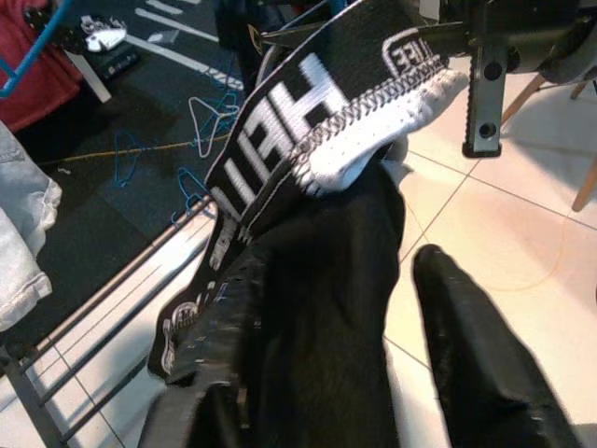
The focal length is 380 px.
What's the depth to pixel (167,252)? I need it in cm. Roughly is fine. 100 centimetres
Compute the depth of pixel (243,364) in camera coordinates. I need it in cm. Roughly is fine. 7 centimetres
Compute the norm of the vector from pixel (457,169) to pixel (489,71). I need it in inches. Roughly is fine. 40 inches
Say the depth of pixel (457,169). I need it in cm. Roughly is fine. 110 centimetres
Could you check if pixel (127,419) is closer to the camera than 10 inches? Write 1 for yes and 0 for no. 0
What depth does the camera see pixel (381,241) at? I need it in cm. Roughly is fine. 10 centimetres
